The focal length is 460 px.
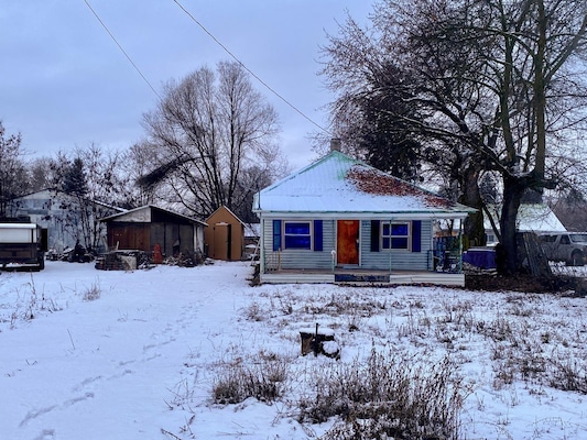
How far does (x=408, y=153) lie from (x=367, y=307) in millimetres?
11252

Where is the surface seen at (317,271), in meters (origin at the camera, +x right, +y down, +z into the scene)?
(0.93, 1.95, 17.55)

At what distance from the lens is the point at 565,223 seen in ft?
140

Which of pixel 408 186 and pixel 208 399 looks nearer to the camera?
pixel 208 399

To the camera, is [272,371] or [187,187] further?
[187,187]

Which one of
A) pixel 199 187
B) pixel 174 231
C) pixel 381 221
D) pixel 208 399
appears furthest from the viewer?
pixel 199 187

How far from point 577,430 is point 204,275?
16858mm

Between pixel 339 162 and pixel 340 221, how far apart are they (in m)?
3.69

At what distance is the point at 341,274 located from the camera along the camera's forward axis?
16483mm

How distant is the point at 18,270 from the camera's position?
67.7ft

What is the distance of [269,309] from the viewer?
1064cm

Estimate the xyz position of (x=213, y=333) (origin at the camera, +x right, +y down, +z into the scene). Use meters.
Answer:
(-1.39, 1.98, 8.01)

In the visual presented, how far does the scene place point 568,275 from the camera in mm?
17689

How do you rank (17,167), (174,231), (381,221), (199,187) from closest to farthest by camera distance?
(381,221) → (174,231) → (17,167) → (199,187)

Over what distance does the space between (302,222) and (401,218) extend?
381 centimetres

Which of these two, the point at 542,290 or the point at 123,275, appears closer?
the point at 542,290

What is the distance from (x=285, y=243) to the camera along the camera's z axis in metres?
18.2

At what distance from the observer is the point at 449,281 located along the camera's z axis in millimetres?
16822

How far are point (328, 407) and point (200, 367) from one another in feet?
6.96

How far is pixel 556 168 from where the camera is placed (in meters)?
17.3

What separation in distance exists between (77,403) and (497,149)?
66.5 ft

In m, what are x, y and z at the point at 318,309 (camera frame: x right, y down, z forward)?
(0.59, 2.08, 10.65)

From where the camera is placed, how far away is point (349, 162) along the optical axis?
821 inches
